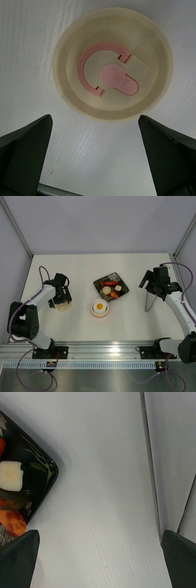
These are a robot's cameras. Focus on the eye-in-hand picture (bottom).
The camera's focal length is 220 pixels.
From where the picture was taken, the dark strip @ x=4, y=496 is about 324 millimeters away.
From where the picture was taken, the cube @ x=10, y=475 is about 319 millimeters away.
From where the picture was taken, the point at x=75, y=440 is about 318 millimeters away.
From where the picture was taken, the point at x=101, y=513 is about 318 millimeters away.
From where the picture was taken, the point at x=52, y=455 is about 331 millimeters away.
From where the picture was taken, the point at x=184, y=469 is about 280 millimeters away.
